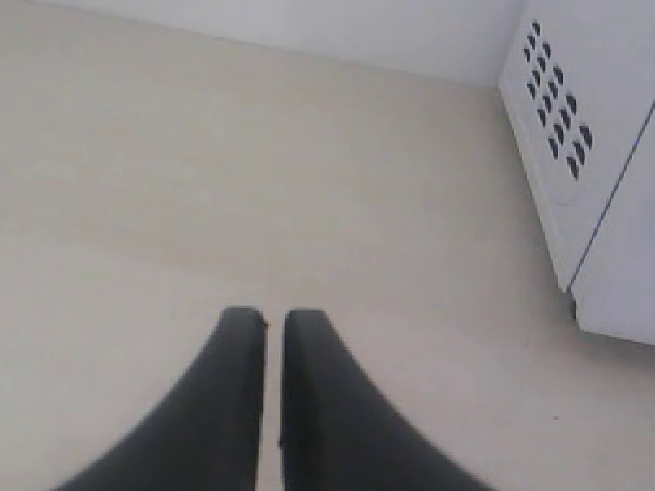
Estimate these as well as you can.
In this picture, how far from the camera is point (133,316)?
38.9 centimetres
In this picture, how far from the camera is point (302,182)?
51.1 centimetres
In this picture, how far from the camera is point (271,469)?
9.4 centimetres
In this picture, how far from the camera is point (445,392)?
38.6 centimetres
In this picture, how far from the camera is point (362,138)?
57.1 centimetres
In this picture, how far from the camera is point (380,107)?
61.4 centimetres
